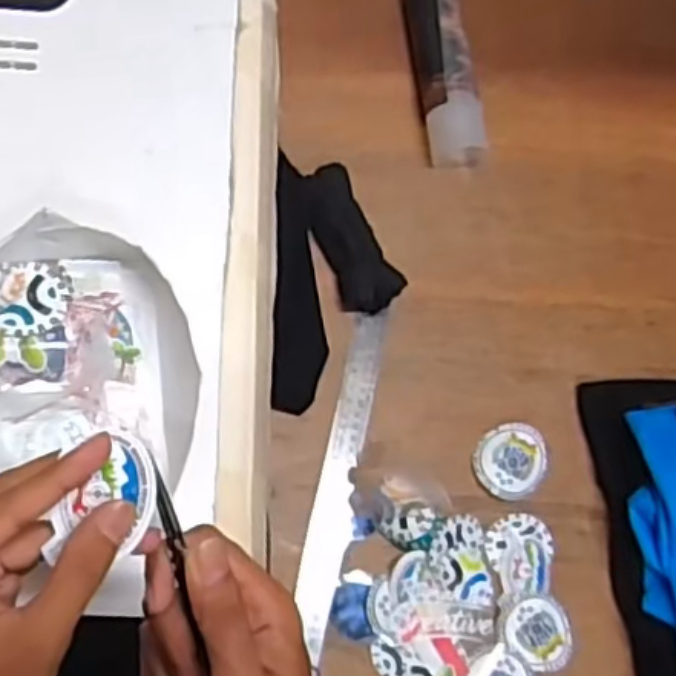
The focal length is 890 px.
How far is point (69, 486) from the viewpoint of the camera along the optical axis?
333 millimetres

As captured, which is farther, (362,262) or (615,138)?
(615,138)

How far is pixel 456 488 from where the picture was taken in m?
0.755

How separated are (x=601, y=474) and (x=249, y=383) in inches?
13.96

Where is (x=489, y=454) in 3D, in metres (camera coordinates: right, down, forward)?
(0.120, 0.099, 0.772)

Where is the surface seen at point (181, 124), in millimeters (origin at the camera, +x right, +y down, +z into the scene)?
(-108, -142, 601)

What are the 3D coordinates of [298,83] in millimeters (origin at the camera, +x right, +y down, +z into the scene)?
(-42, -226, 827)

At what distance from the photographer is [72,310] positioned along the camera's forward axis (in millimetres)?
540

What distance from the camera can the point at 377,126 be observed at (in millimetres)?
832

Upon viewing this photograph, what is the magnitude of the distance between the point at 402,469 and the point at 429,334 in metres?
0.122

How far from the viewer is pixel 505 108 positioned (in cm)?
87.1

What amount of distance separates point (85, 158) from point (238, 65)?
0.410 ft

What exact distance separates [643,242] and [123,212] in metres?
0.485

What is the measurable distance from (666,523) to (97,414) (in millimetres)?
451

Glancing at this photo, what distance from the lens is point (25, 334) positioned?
20.51 inches

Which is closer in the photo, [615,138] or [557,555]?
[557,555]

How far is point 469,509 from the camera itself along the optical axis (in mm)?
758

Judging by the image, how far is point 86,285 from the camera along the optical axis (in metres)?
0.549

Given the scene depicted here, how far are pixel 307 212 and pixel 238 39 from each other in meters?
0.178

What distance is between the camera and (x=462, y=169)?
2.738 feet
